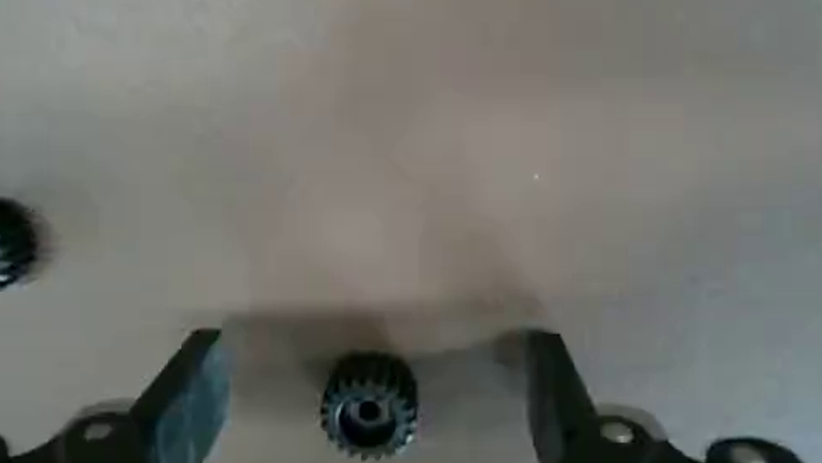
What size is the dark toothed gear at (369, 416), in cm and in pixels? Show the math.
Physical size: about 2.2 cm
Endpoints: (369, 353), (369, 457)
Size in the image = 457 - 353 = 104 px
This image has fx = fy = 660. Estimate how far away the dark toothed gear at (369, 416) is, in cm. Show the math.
Depth = focal length * physical size / size in the image = 660 * 2.2 / 104 = 14.0 cm
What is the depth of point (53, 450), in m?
0.100
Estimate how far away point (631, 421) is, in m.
0.102
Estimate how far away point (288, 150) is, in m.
0.146
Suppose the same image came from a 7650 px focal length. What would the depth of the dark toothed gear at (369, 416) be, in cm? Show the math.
Depth = focal length * physical size / size in the image = 7650 * 2.2 / 104 = 161.8 cm
